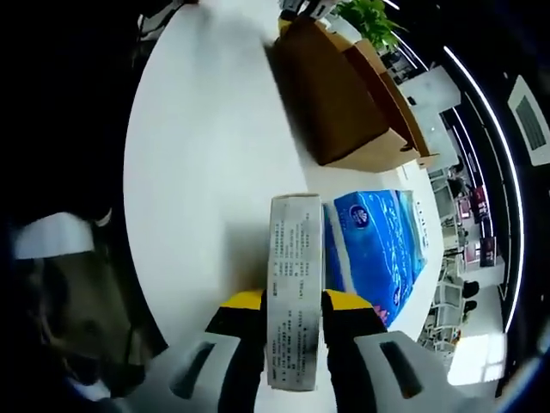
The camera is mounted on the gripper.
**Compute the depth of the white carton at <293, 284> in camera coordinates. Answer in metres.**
0.088 metres

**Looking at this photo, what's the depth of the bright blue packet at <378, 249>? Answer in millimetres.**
140 millimetres

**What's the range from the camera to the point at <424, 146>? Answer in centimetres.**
33.3 centimetres

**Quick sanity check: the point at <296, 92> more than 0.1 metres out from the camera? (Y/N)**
Y

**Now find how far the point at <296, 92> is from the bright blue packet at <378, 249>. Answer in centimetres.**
23.1 centimetres

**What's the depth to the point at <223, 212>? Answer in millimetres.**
130 millimetres

